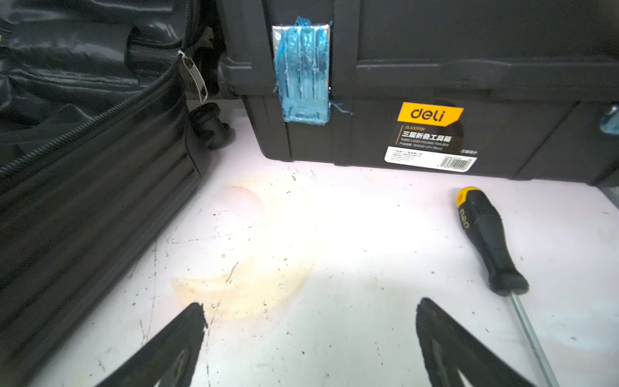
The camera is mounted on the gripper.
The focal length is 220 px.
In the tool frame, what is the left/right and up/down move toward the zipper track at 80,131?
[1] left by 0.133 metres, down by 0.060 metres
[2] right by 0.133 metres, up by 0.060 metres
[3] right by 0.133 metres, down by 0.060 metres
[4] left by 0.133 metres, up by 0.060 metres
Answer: [4] left by 0.133 metres, up by 0.060 metres
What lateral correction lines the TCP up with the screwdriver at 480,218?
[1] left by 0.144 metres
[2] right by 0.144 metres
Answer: [2] right by 0.144 metres
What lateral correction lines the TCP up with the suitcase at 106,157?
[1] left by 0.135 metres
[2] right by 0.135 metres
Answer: [1] left by 0.135 metres
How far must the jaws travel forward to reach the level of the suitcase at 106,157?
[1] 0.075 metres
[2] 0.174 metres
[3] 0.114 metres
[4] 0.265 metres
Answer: [1] 0.075 metres
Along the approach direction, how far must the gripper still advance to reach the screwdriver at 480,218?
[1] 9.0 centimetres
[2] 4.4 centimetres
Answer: [1] 9.0 centimetres
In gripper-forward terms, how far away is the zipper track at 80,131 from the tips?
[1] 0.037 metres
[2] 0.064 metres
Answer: [2] 0.064 metres
